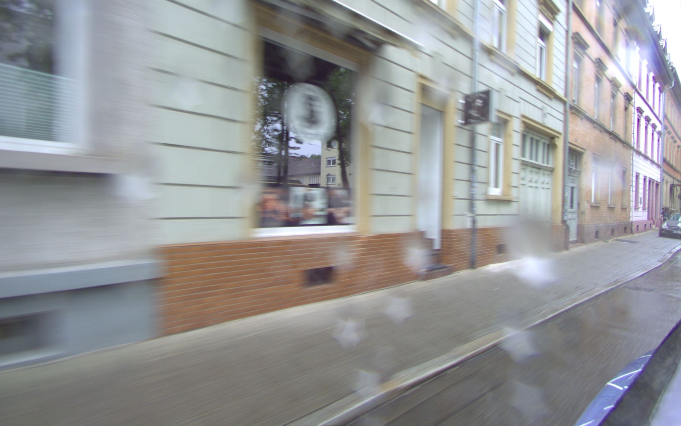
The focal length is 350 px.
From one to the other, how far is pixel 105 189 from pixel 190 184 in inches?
30.0

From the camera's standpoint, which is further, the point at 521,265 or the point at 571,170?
the point at 571,170

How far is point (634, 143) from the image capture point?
19.0 metres

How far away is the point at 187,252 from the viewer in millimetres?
3563

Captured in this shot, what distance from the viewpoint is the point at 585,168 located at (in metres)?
13.4

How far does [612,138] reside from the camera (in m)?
15.9

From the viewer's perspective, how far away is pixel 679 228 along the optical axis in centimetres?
1920

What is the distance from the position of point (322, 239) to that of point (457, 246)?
11.4 ft

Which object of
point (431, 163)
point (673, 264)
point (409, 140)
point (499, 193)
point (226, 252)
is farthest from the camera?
point (673, 264)

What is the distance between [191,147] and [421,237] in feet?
14.1

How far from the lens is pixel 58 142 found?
10.3 ft

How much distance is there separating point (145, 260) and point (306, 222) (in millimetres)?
2131

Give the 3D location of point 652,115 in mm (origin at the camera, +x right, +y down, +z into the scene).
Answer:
(20118, -5700, 22370)

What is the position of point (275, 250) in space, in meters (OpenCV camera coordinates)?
(-0.73, 0.48, 4.25)

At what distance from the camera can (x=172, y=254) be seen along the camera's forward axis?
11.4ft

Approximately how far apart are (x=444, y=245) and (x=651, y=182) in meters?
24.6

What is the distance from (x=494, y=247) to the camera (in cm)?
813

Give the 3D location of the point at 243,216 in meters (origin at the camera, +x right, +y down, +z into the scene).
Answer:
(-1.08, 0.08, 4.08)

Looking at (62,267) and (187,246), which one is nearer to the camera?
(62,267)

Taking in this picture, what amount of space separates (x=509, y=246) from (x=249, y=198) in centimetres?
707

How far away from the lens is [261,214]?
4.39 m

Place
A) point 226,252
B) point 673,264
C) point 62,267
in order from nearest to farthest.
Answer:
point 62,267 < point 226,252 < point 673,264
